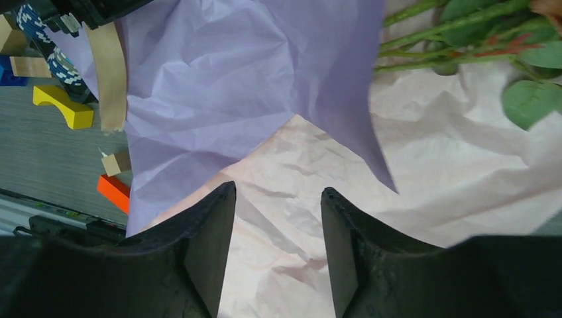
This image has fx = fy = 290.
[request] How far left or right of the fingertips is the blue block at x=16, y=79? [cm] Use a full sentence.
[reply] The lateral offset of the blue block at x=16, y=79 from the gripper fingertips is 35.8 centimeters to the left.
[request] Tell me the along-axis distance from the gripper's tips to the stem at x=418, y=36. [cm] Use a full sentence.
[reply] The approach depth from the fingertips to the stem at x=418, y=36 is about 11.8 centimeters.
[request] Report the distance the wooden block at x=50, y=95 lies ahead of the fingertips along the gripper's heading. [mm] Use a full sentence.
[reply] The forward distance from the fingertips along the gripper's axis to the wooden block at x=50, y=95 is 207 millimeters.
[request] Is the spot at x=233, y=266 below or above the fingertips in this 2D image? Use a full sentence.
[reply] The spot at x=233, y=266 appears below the fingertips in the 2D image.
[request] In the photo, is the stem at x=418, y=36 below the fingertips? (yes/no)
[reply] No.
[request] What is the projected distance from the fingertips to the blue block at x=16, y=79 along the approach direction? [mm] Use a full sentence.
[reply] The forward offset of the blue block at x=16, y=79 from the gripper's fingertips along the gripper's pointing direction is 246 millimeters.
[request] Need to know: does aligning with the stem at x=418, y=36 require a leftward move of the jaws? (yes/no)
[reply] no
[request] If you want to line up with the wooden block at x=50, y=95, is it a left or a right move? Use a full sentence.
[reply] To center on the wooden block at x=50, y=95, the arm must translate left.
